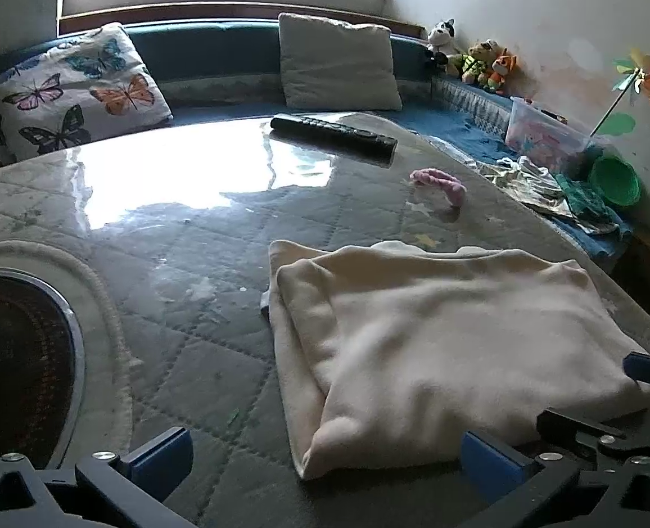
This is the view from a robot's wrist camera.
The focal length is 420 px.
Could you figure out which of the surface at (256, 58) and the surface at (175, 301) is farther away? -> the surface at (256, 58)
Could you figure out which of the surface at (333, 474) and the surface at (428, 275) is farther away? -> the surface at (428, 275)
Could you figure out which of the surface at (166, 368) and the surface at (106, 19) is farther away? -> the surface at (106, 19)
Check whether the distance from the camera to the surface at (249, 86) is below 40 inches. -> no
